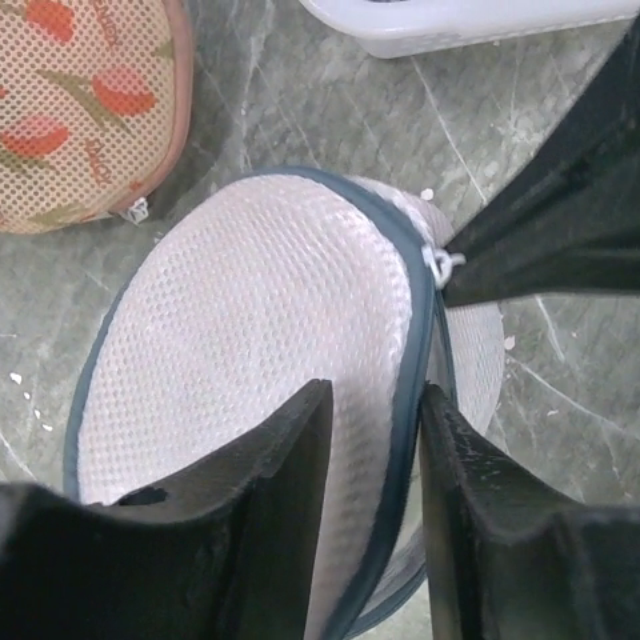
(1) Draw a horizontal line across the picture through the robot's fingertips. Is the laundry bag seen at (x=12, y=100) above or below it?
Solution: The laundry bag seen at (x=12, y=100) appears above the robot's fingertips in the picture.
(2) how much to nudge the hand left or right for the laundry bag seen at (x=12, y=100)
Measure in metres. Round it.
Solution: Just about 0.18 m left.
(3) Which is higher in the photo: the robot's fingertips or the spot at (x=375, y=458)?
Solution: The robot's fingertips are higher in the photo.
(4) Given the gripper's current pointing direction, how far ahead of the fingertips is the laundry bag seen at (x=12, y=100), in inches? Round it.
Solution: Around 7 in forward.
